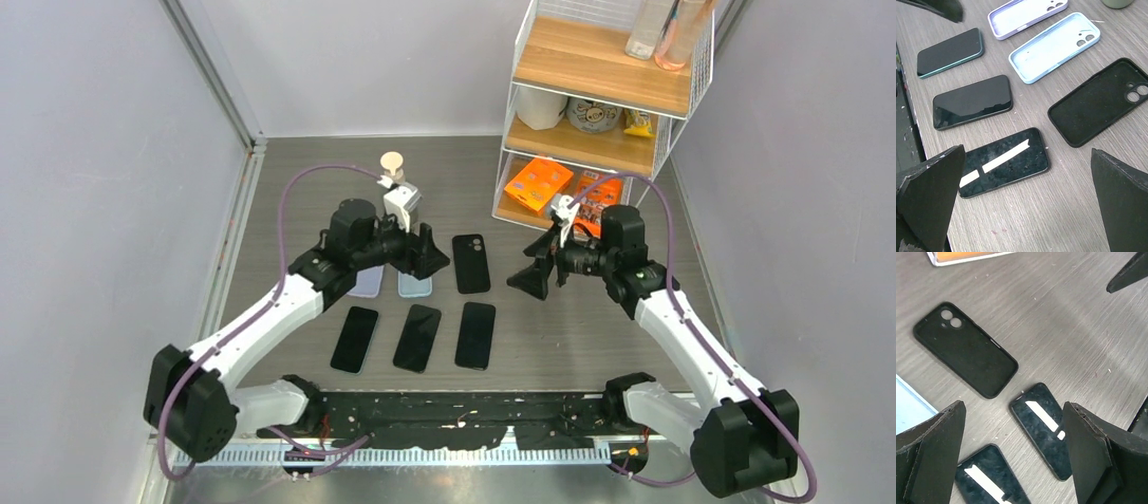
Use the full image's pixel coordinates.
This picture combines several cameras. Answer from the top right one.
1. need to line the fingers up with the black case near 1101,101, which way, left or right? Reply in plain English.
It's right for the black case near 1101,101.
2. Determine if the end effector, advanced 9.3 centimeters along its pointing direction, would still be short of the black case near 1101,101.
yes
